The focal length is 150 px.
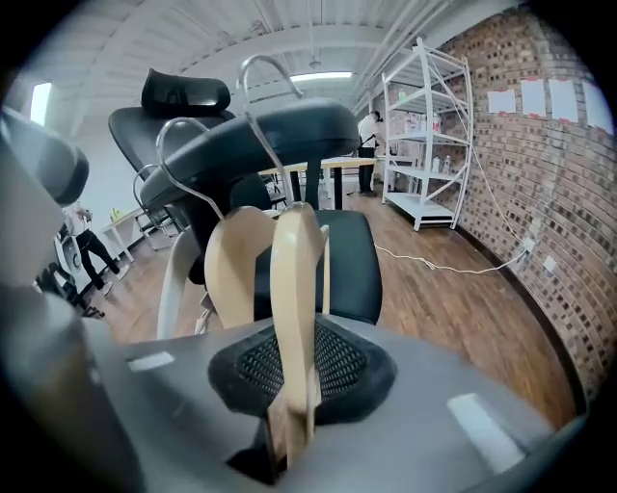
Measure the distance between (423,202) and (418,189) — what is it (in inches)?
43.80

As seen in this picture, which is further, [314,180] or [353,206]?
[353,206]

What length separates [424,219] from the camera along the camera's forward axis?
53.85 inches

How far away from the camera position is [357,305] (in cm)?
24.4

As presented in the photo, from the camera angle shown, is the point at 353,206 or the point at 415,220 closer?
the point at 415,220

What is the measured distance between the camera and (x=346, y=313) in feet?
0.762

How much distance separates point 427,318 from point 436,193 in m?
1.235

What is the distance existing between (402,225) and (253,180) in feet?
5.388

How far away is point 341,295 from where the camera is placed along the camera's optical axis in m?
0.266

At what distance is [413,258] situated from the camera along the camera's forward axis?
1.056 m

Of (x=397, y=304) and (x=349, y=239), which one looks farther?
(x=397, y=304)

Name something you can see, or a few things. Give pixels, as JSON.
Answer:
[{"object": "clothes hanger", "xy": [292, 288]}]

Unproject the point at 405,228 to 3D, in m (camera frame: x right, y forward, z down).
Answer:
(1.111, 1.451, -0.172)

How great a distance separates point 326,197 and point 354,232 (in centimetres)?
253.5

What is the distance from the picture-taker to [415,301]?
0.745 metres

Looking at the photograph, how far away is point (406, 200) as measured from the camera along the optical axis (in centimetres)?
167.0

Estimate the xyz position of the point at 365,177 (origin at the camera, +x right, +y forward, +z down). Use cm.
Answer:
(110.8, 247.0, -123.8)

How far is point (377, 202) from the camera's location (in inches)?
87.06
